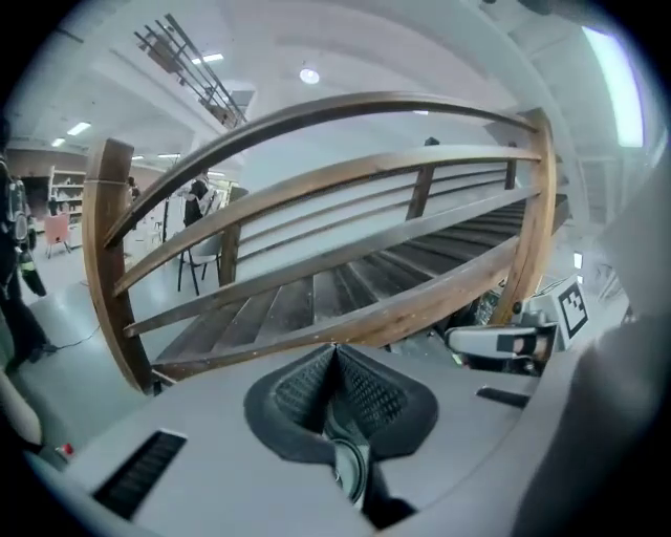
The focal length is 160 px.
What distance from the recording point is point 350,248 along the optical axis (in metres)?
0.411

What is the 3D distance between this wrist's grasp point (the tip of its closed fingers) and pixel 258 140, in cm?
47.3

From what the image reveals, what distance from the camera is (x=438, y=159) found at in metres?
0.351

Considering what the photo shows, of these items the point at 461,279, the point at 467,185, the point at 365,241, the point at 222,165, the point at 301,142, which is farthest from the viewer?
the point at 222,165

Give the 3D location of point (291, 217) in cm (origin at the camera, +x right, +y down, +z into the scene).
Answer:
(-49.9, -57.3, 182.8)

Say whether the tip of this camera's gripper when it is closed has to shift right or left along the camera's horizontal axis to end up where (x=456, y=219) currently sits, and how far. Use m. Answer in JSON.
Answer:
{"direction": "right", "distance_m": 0.384}

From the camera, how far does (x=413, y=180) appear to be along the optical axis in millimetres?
1892

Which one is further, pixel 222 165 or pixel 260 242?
pixel 222 165

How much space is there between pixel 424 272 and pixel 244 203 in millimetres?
805

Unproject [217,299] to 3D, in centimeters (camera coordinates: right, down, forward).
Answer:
(-34.7, 10.3, 40.9)

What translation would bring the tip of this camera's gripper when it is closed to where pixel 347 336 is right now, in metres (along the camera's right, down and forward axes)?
(0.048, 0.233, 0.497)

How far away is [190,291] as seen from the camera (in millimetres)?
1653

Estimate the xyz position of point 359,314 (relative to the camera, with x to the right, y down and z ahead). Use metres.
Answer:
(0.100, 0.193, 0.607)

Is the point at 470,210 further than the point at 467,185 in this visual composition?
No

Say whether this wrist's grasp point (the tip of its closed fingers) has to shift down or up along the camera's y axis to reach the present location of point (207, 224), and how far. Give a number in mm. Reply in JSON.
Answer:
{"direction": "up", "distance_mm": 159}

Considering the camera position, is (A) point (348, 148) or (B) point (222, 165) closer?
(A) point (348, 148)

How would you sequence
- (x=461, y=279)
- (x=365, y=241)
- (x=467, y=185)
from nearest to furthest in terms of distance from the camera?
1. (x=365, y=241)
2. (x=461, y=279)
3. (x=467, y=185)

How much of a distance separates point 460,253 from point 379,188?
143.5 cm

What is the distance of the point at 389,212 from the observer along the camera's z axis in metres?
1.950

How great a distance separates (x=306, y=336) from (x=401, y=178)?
2170mm

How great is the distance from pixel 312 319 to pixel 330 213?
1.482 m

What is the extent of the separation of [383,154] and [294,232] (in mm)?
1651

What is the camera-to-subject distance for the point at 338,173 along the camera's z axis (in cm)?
34.5

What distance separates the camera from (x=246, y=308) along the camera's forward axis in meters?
1.077

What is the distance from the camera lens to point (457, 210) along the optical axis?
415 mm

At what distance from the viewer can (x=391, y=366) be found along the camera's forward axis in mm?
68

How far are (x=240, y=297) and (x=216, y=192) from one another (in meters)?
3.035
